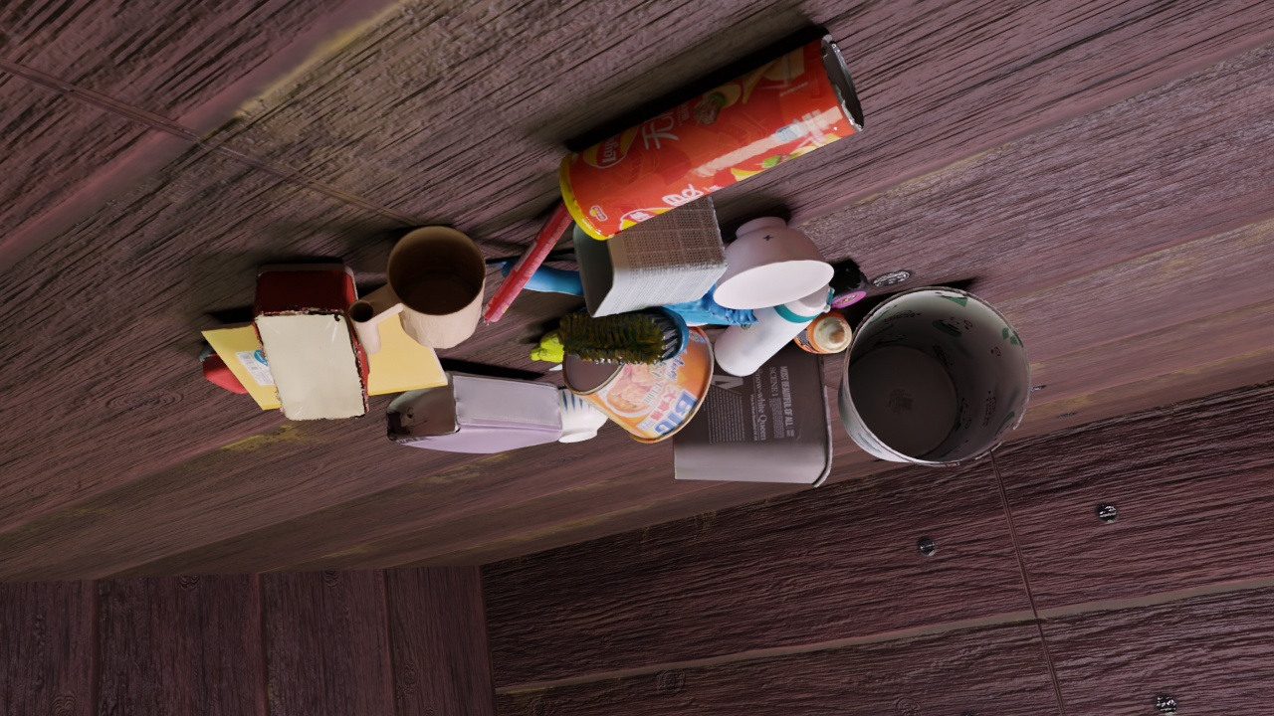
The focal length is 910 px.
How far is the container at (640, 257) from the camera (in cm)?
81.1
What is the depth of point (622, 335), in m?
0.857
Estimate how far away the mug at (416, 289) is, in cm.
82.0
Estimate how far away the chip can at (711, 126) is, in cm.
66.2
